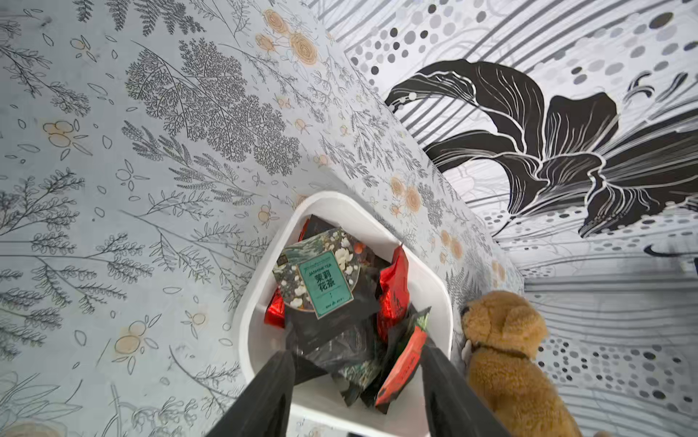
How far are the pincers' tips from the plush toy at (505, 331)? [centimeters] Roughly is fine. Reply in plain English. It's 39 cm.
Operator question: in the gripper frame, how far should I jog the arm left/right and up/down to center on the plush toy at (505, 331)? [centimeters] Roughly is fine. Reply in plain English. In the end effector's frame, pointing the fingers straight at the plush toy at (505, 331) calls for a shift of 24 cm right and 23 cm down.
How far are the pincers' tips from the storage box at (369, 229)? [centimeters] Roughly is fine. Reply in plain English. It's 17 cm.
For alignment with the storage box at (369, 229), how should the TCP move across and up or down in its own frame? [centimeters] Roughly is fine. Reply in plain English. To line the gripper up with the storage box at (369, 229) in its own frame, it should move 2 cm right and 4 cm down.
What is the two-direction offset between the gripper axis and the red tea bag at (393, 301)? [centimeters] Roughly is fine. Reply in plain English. It's 4 cm right and 9 cm down in the gripper's frame.
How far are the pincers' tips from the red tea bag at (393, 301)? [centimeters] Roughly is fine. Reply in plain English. It's 15 cm.
